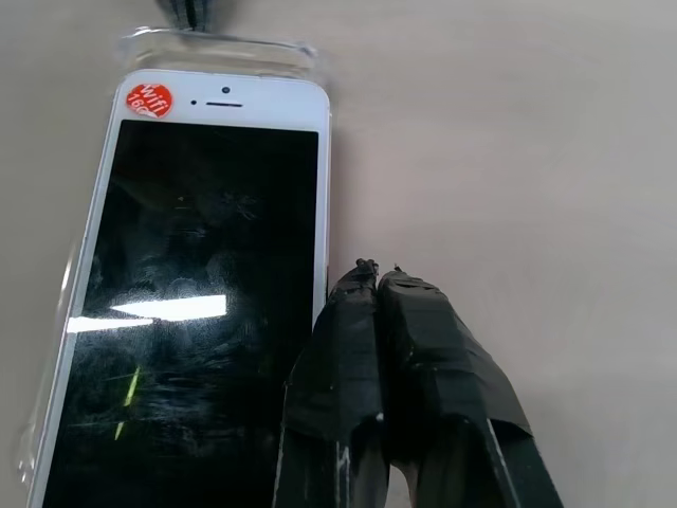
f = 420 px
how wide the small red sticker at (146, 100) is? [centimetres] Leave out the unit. 1.1
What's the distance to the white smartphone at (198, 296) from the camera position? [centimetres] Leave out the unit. 9.3
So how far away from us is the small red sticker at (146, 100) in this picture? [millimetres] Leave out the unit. 105
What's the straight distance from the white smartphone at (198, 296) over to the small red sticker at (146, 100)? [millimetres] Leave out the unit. 53
